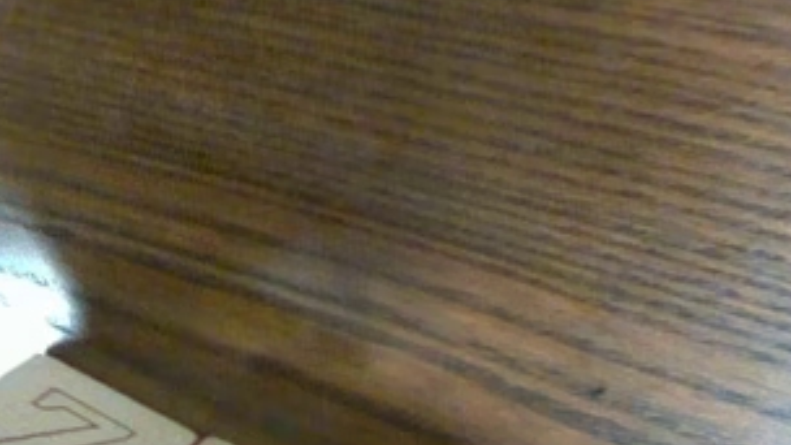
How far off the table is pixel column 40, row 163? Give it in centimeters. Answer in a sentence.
Its height is 0.0 centimeters.

